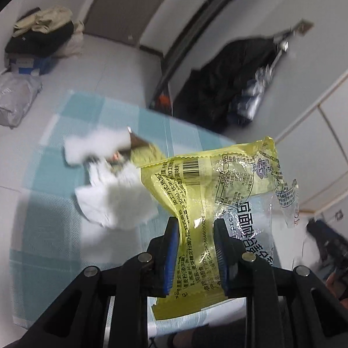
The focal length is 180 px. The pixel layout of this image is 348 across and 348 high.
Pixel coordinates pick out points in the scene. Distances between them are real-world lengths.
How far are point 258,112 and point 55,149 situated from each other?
54.9 centimetres

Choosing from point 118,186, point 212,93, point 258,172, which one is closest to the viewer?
point 258,172

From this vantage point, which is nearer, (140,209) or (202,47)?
(140,209)

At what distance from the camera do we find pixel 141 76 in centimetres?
140.4

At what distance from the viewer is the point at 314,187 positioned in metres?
0.858

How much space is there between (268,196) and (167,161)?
0.257 feet

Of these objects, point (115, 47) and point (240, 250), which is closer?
point (240, 250)

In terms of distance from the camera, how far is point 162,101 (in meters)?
1.129

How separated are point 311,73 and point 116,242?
602 mm

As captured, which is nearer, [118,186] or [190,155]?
[190,155]

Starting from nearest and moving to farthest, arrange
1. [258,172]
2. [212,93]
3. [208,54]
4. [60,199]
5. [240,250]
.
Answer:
1. [240,250]
2. [258,172]
3. [60,199]
4. [212,93]
5. [208,54]

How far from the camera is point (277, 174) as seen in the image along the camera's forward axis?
0.118m

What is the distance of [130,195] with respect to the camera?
25.6 cm

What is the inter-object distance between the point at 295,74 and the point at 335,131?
0.295 metres

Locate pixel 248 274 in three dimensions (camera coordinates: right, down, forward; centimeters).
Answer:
(3.2, 4.5, 6.5)

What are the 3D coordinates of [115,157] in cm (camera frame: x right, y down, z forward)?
(-8.9, -2.4, 26.4)

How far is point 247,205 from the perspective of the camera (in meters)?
0.120

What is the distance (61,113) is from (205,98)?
1.426 feet

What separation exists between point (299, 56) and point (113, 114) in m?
0.562

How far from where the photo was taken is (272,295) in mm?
47

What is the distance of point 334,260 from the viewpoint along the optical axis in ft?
0.461

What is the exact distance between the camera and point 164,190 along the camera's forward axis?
118 millimetres

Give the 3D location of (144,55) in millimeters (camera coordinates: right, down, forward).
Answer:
(-393, -1401, 1779)
